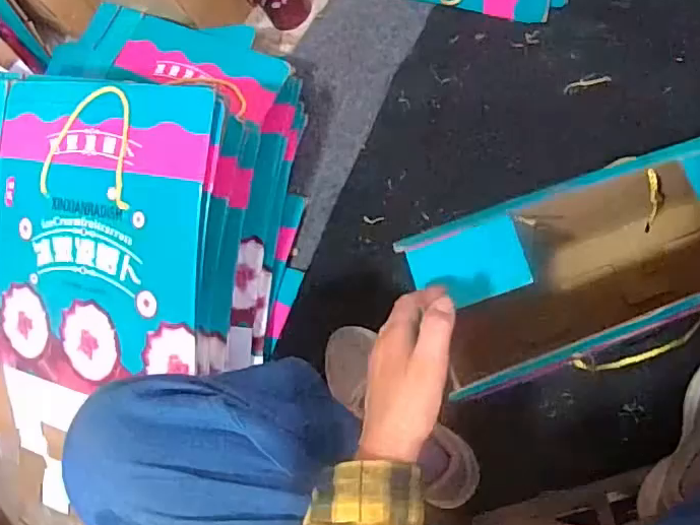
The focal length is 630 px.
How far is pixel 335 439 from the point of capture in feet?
1.730

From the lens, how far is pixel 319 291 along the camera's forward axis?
32.90 inches

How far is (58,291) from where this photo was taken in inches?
28.06

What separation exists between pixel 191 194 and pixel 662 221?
545 mm

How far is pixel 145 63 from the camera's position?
3.059 feet

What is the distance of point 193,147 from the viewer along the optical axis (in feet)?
2.054

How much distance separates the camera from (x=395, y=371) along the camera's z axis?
0.418 m

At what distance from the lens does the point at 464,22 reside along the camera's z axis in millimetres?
881

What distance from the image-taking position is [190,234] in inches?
25.12

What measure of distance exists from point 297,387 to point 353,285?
0.276 meters

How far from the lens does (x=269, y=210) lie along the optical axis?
851mm

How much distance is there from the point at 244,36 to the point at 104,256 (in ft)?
1.324

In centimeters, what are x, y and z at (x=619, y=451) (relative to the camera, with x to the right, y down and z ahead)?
(32.4, 23.8, 69.7)

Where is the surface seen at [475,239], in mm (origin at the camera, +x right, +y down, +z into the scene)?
(105, -19, 517)

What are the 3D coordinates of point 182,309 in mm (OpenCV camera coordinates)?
(-182, 47, 655)
